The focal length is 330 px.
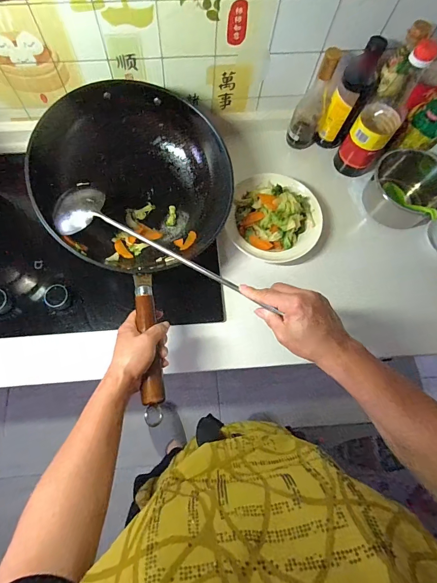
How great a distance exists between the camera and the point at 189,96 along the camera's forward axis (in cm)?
65.4

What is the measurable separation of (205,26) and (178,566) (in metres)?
0.69

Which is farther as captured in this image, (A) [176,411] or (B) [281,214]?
(A) [176,411]

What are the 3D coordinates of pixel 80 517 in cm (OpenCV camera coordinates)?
(-13.8, 22.2, 34.6)

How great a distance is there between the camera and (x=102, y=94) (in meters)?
0.54

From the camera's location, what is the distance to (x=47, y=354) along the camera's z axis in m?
1.25

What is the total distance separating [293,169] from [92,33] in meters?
0.49

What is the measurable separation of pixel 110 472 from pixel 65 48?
655mm

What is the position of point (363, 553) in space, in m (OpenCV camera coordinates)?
(0.095, 0.172, 0.245)

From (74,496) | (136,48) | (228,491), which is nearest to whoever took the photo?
(228,491)

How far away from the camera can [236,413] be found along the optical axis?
1.28m

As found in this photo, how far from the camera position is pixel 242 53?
0.58 metres

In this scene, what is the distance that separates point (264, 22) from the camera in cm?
53.0

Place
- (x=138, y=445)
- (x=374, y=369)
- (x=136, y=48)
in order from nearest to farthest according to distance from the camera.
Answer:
(x=374, y=369) → (x=136, y=48) → (x=138, y=445)

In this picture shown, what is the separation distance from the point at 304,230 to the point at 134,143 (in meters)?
0.37

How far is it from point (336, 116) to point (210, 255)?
385 millimetres

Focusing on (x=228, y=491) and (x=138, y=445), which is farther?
(x=138, y=445)

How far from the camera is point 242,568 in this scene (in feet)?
0.80

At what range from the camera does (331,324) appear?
0.40 m

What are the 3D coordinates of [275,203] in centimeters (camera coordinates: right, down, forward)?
(11.0, -17.4, 64.2)

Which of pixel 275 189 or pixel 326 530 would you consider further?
pixel 275 189

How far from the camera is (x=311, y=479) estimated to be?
0.31 metres

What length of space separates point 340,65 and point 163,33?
32.6cm
